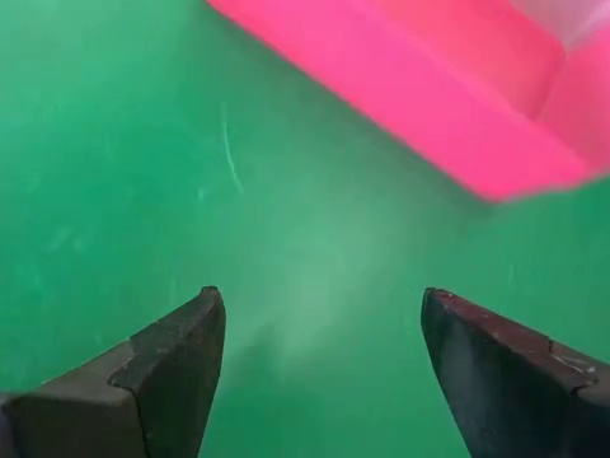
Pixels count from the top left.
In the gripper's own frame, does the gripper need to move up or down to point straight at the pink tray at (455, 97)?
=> up
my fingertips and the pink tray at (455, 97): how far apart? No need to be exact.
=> 145 millimeters
